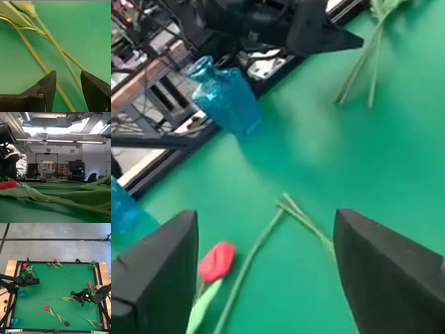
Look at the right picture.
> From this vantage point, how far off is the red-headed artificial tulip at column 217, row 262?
I'd estimate 380 mm.
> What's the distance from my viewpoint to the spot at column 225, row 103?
564 mm or so.
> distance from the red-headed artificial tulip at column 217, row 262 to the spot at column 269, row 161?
Straight line: 168 mm.
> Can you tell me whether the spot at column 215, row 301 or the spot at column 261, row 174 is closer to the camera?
The spot at column 215, row 301, by the look of it.
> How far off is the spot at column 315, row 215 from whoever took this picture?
Roughly 383 mm.
